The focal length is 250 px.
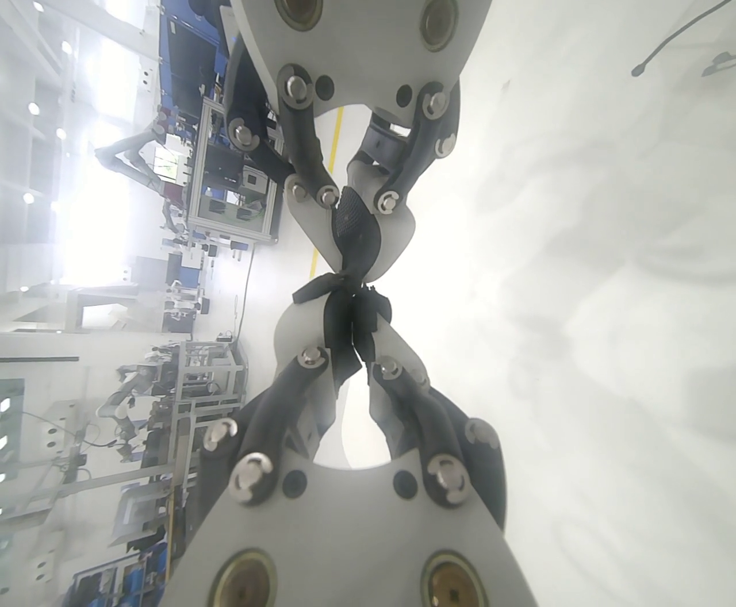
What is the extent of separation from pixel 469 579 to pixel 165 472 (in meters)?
4.577

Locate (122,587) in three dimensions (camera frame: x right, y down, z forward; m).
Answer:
(-2.987, 3.697, 3.314)

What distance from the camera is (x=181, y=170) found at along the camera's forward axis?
3.280 metres

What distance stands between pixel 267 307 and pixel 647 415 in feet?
10.526

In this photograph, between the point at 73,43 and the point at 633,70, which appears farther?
the point at 73,43

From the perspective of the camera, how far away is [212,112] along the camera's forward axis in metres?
2.557

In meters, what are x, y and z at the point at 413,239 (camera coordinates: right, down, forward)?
(0.083, -0.087, 0.358)

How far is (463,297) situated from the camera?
11.11 inches

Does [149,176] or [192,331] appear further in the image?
[192,331]

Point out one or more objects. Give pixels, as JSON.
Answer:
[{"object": "black zip tie", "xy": [313, 291]}]

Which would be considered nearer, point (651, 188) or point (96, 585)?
point (651, 188)

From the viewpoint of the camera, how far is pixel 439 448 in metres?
0.064

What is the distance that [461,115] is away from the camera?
1.030ft

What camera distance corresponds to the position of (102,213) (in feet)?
19.772

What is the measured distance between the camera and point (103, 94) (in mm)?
5520

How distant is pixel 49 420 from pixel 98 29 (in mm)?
7607

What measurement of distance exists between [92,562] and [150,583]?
5.628 feet

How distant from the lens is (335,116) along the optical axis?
208.4 cm
